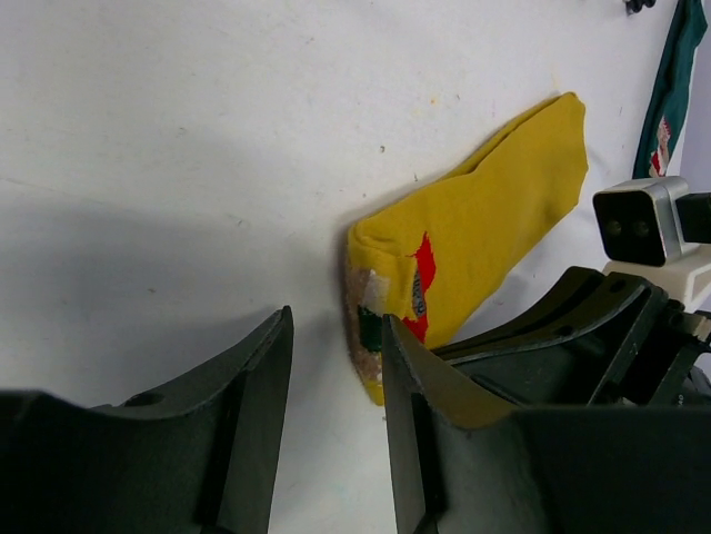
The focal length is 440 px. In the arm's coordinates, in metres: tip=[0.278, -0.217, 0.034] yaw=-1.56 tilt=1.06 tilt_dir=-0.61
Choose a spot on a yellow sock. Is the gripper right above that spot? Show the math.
Yellow sock: pixel (438, 250)
Spot straight below the gripper: (293, 311)
Error right in the picture ≈ 0.075 m
Error up in the picture ≈ 0.021 m
Picture right, in the arm's axes = (cos(yaw), sin(yaw)) = (cos(-1.56), sin(-1.56)) = (0.011, -1.000)
Picture up, in the arm's axes = (-sin(yaw), cos(yaw)) = (1.000, 0.011)
Move = error right * picture right + error up * picture up = 0.075 * (0.011, -1.000) + 0.021 * (1.000, 0.011) = (0.022, -0.075) m
Goal = tip + move = (0.278, -0.217) + (0.022, -0.075) = (0.300, -0.292) m
Distance to move = sqrt(0.022^2 + (-0.075)^2) = 0.078 m
Lined up (within 0.02 m)? 0.078 >= 0.02, so no
